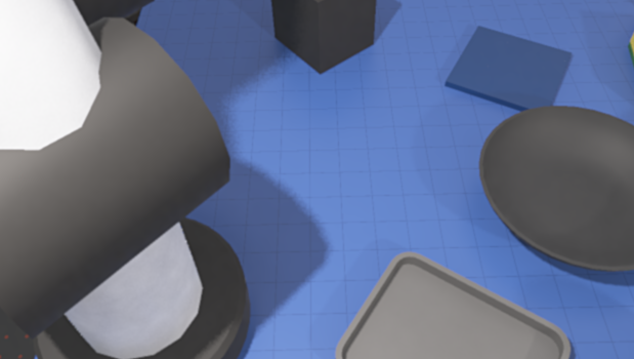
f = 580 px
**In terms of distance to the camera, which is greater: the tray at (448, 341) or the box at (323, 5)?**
box

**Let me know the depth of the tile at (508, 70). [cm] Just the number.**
56.9

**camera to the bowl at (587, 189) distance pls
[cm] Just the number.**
48.1

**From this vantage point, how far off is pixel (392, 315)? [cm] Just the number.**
41.9

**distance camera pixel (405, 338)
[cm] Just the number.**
40.8

